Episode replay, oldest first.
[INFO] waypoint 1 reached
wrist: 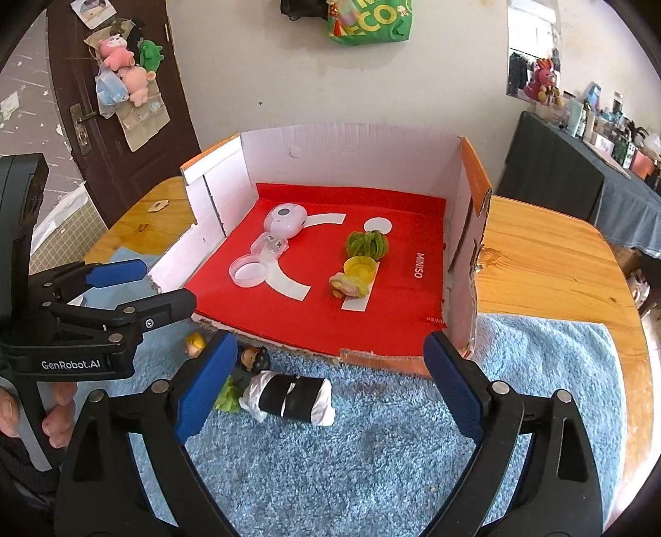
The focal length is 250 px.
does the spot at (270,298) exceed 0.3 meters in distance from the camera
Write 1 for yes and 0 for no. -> 0
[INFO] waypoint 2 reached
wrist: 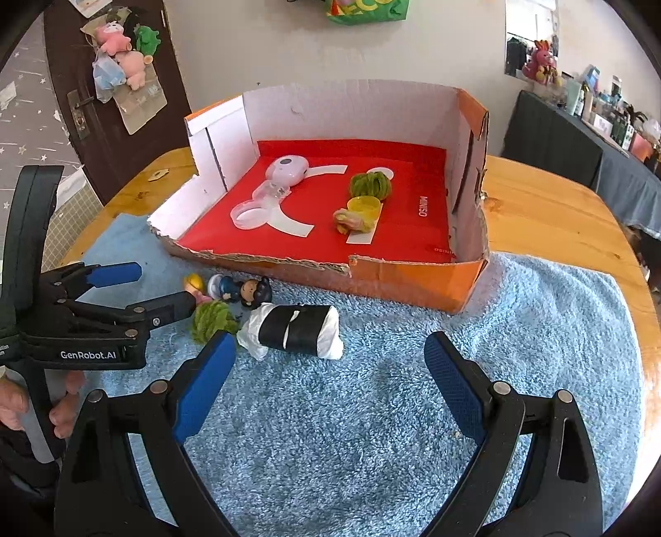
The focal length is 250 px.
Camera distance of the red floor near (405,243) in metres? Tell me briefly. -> Somewhere near 0.198 meters.
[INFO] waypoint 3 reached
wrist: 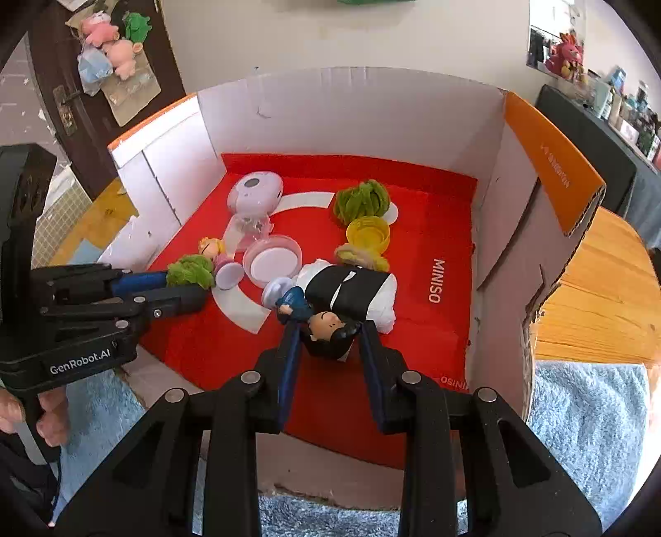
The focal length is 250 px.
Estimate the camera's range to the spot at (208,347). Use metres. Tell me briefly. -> Close to 0.141 meters.
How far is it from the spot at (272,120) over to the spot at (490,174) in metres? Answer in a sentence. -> They're about 0.191 meters apart.
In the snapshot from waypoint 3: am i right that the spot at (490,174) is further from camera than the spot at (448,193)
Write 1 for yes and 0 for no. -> 0
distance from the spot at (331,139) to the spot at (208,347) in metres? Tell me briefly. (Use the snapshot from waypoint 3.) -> Straight line: 0.185 meters.
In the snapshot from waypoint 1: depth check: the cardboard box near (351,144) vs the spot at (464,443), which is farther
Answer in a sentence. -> The cardboard box near (351,144) is the farther one.
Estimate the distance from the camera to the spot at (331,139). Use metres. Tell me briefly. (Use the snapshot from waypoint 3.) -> Around 0.200 meters.
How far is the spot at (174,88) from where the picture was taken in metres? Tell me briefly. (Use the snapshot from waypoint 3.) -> 1.008 meters or so.
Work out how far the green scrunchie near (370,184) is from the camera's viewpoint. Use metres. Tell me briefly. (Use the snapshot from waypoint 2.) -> Estimated at 0.227 meters.
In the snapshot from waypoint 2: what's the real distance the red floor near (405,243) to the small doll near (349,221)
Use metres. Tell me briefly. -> ~0.049 meters
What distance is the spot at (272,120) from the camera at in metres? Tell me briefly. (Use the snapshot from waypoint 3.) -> Maybe 0.202 meters.
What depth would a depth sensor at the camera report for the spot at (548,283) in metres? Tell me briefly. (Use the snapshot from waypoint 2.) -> Estimated at 0.158 meters.
